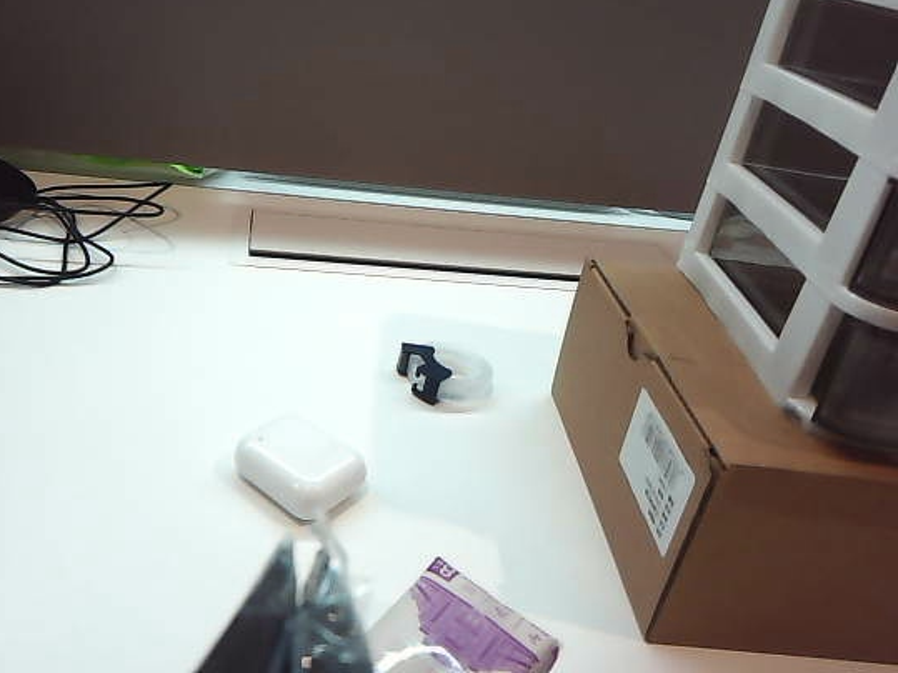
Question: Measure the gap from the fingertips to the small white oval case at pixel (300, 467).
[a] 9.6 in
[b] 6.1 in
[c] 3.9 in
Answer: a

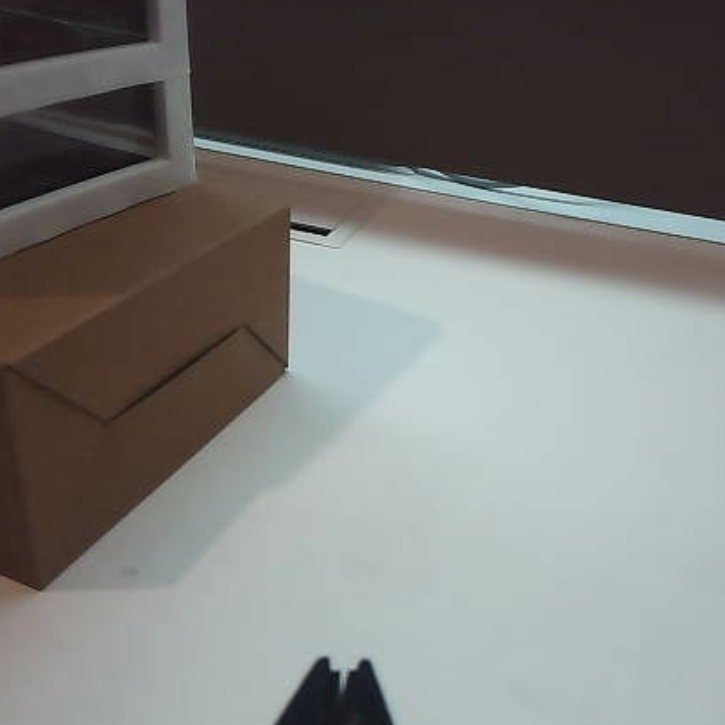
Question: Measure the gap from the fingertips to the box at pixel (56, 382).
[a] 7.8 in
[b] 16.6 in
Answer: a

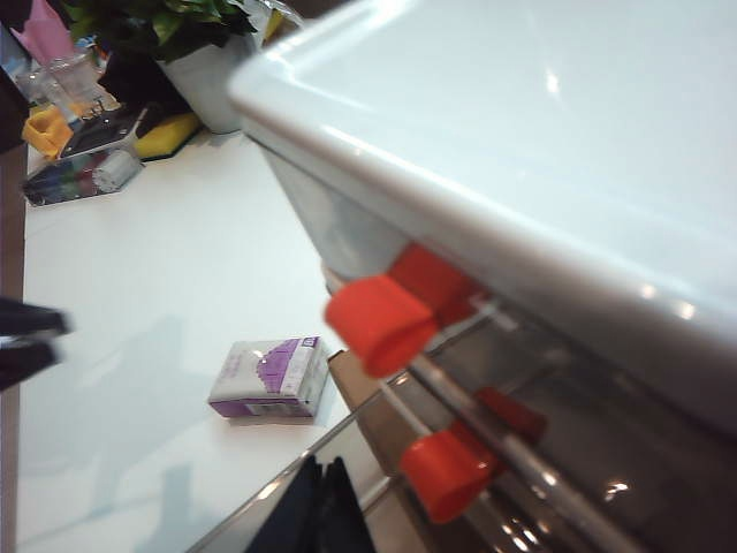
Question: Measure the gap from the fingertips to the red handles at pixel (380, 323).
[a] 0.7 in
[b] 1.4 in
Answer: b

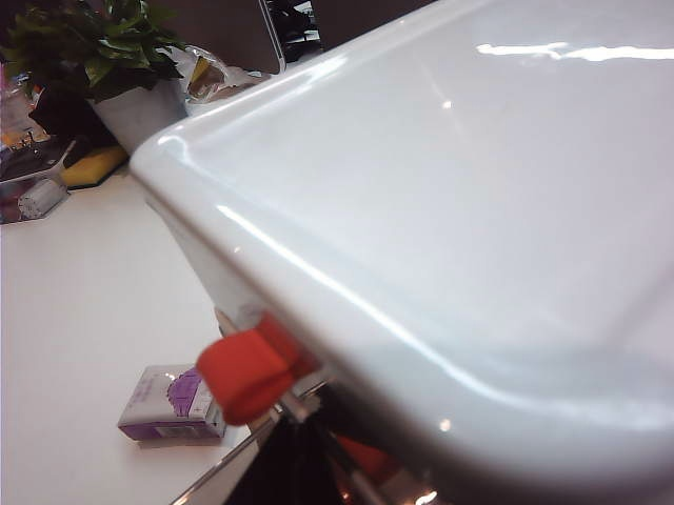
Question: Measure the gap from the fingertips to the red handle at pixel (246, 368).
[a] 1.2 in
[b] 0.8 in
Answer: b

